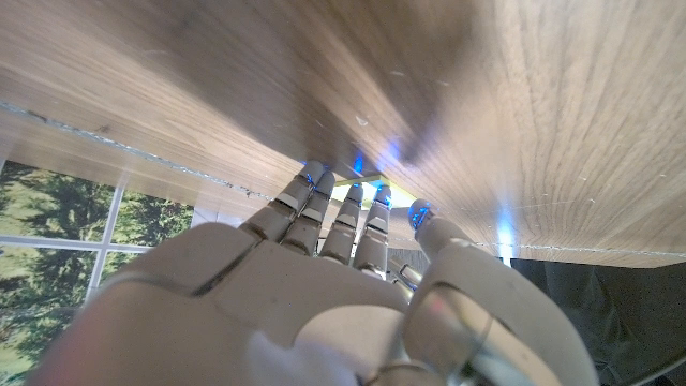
From the viewpoint of this shot, is the surface at (597, 112) under 0.04 m away? Return a boolean.
False
Looking at this photo, what's the depth of the surface at (443, 95)?
0.07 m.
What is the true 3D distance from the surface at (62, 255) to the surface at (174, 95)?
0.50 m.
How far is the surface at (152, 65) from where the picture was taken?
0.07 m.
What's the straight distance from the surface at (597, 112) over to the surface at (443, 95)?
0.05 m.
the depth at the surface at (62, 255)?
0.37 m.
Give an estimate of the distance between the surface at (152, 65) and the surface at (478, 67).
0.09 m.
